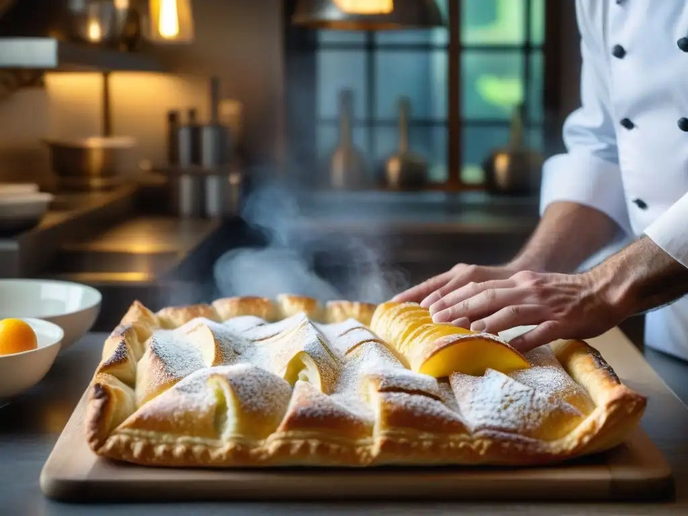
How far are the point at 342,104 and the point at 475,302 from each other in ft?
11.8

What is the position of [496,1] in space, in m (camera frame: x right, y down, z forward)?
(0.87, -1.45, 4.87)

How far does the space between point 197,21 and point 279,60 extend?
477 millimetres

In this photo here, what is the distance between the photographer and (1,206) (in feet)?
7.77

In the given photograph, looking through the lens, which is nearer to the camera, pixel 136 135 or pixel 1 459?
pixel 1 459

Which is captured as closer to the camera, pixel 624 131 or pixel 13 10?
pixel 624 131

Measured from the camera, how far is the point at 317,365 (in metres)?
1.02

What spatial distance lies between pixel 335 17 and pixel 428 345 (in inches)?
59.1

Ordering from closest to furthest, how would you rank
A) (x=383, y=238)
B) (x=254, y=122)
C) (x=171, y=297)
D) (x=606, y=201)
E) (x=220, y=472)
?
(x=220, y=472), (x=606, y=201), (x=171, y=297), (x=383, y=238), (x=254, y=122)

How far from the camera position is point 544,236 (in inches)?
66.1

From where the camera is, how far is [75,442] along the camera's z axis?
931 mm

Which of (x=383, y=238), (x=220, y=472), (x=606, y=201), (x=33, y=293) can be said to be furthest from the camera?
(x=383, y=238)

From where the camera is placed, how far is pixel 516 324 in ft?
3.76

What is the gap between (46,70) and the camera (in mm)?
3818

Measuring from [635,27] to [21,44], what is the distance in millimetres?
1779

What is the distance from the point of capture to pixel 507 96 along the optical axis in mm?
4969

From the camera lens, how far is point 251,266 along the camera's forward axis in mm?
2799

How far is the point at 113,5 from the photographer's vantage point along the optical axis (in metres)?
3.53

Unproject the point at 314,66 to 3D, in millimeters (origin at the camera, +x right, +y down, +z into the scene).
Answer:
(-166, -1092, 4887)

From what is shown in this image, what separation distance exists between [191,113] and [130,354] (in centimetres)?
331

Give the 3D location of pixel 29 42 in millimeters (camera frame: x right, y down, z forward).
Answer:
(-931, -637, 2539)

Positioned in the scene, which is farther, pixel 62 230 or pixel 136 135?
pixel 136 135

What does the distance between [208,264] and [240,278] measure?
1174mm
